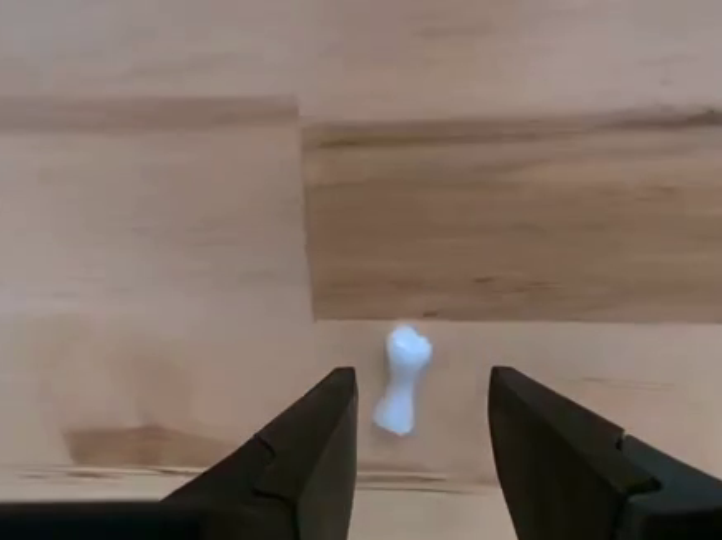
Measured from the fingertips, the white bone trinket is 1.1 centimetres away.
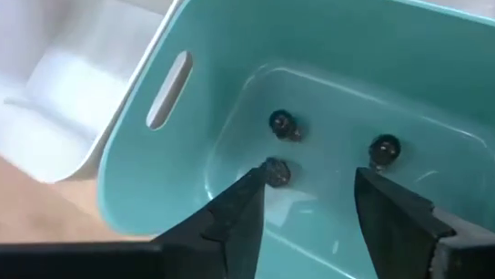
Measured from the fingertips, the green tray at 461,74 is 9.7 centimetres away.
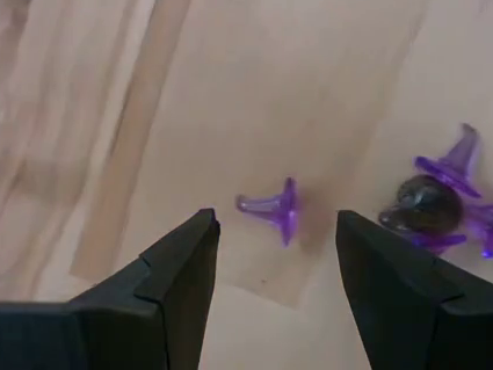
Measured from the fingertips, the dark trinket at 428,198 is 5.1 centimetres away.
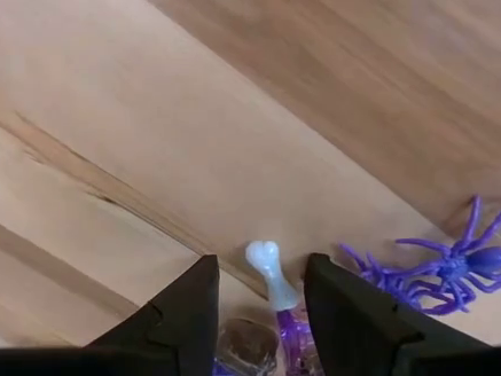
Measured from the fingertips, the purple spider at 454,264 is 4.8 centimetres away.
